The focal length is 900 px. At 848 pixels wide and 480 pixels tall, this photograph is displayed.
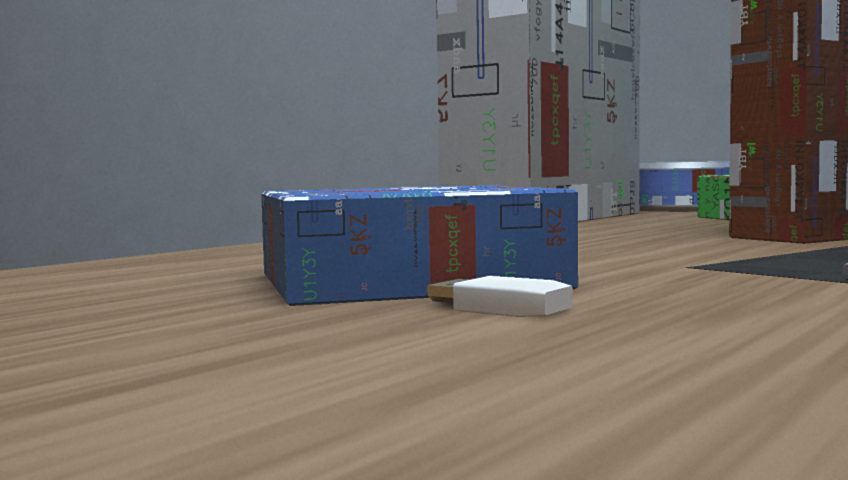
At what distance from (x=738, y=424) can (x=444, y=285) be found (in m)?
0.112

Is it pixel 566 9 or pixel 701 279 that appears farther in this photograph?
pixel 566 9

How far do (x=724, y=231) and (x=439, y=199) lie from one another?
0.258m

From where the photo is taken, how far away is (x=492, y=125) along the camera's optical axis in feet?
1.672

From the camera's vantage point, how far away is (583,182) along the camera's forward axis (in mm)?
551

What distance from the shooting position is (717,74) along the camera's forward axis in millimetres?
2946

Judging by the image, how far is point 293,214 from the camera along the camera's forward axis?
234 millimetres

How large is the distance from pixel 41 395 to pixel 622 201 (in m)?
0.496

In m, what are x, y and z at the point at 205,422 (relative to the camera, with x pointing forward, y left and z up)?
(0.129, 0.031, -0.026)

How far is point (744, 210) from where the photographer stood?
0.406m

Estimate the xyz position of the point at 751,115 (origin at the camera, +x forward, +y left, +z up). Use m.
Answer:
(0.399, -0.146, 0.055)

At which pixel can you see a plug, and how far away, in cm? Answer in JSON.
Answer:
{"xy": [504, 296], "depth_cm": 21.3}

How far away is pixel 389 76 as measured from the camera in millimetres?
2874

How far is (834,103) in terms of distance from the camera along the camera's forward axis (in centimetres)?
38.2

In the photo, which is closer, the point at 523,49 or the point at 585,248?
the point at 585,248

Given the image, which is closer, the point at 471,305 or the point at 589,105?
the point at 471,305

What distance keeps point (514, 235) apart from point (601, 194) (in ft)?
1.103

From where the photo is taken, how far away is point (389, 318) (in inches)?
8.42
